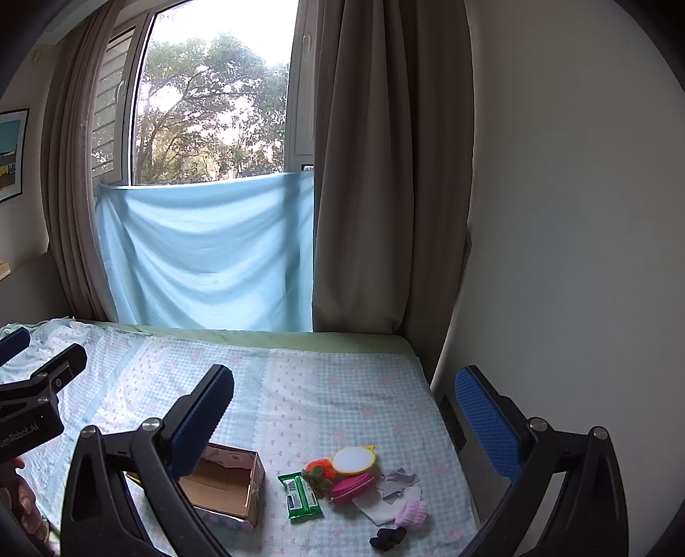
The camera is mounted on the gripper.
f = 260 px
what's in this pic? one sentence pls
Black gripper jaws with blue pads are over a bed with a patterned cover, where an open box, a green packet and a pile of small colourful items sit in front of a curtained window.

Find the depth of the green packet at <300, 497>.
441 millimetres

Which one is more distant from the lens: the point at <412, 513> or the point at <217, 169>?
The point at <217, 169>

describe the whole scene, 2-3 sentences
A bedroom with a light blue and white patterned cover on the bed, holding an open cardboard box, a green packet and a cluster of small items in orange, yellow, pink, grey and black. Behind it, a window with brown curtains has a light blue cloth over its lower part and trees outside. Black gripper parts with blue pads reach in from the left and right, and part of a hand shows at the lower left edge.

